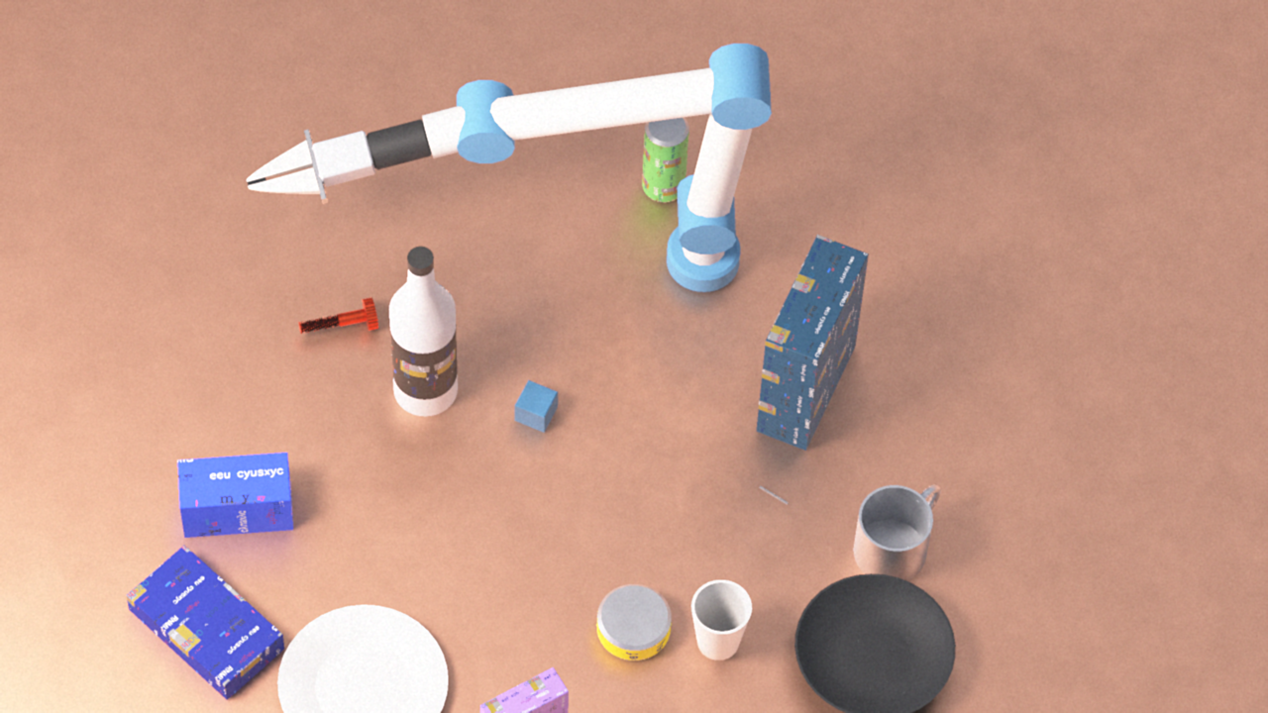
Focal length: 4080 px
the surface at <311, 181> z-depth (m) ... 4.77
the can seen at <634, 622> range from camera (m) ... 4.68
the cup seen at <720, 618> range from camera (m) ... 4.71
